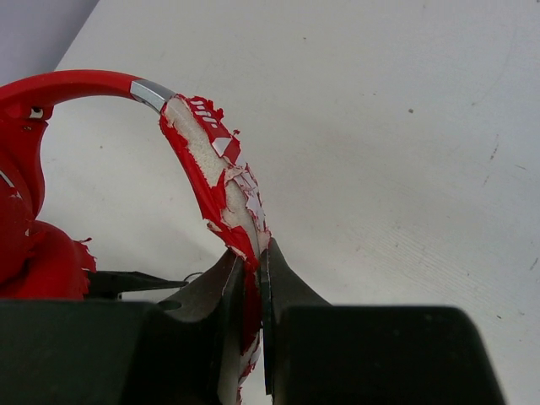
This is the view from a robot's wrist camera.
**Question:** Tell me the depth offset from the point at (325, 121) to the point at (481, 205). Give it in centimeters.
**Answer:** -9.1

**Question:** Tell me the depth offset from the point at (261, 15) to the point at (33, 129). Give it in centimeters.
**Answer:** -41.8

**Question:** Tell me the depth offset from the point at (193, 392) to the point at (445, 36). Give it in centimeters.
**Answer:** 39.8

